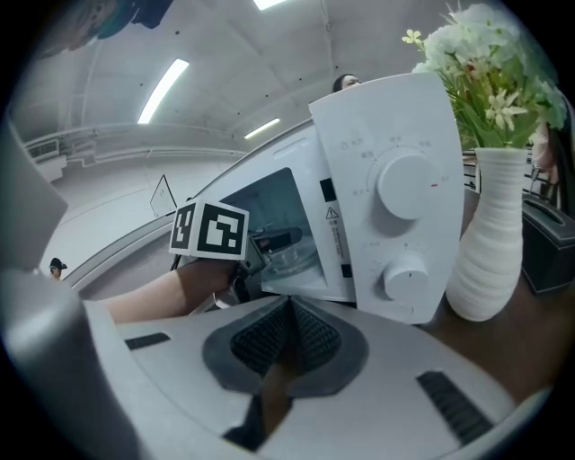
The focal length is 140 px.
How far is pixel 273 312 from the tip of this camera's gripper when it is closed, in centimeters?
2.5

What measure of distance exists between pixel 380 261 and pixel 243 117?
17.655 ft

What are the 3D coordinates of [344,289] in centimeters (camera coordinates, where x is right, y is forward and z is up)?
(7.8, 17.8, -8.6)

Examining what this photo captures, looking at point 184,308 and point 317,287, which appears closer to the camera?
point 184,308

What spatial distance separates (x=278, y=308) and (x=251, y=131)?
5918 mm

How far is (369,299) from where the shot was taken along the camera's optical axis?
0.125 metres

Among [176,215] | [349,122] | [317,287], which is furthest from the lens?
[317,287]

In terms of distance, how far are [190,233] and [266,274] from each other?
193 mm

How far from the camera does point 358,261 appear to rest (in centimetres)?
11.3

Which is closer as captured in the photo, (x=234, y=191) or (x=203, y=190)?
(x=234, y=191)

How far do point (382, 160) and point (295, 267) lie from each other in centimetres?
23.3

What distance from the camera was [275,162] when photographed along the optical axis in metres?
0.138

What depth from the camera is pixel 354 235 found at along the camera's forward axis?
105mm

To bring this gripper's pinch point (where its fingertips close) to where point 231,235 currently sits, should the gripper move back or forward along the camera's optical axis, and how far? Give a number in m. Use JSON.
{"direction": "forward", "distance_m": 0.043}

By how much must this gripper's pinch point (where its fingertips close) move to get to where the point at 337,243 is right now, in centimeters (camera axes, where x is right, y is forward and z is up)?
(6.1, 4.4, 3.7)

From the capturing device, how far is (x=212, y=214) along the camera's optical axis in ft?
0.447

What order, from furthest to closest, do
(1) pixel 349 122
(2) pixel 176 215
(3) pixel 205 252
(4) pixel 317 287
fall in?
(4) pixel 317 287 > (2) pixel 176 215 > (3) pixel 205 252 > (1) pixel 349 122

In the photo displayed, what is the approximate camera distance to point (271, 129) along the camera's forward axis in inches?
171.58

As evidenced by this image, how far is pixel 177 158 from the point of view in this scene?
2.702 metres

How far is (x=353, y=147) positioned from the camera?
0.077 m

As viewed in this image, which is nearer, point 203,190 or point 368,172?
point 368,172

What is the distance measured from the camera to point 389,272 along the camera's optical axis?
3.71 inches

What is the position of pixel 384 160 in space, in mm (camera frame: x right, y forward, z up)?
(60, 70, 44)

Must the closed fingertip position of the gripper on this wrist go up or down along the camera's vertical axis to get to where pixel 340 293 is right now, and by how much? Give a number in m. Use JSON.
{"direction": "down", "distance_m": 0.042}

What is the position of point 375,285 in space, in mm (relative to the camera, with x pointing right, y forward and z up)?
(83, 115, -54)

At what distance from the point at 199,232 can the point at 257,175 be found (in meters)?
0.092

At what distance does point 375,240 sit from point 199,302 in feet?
0.690
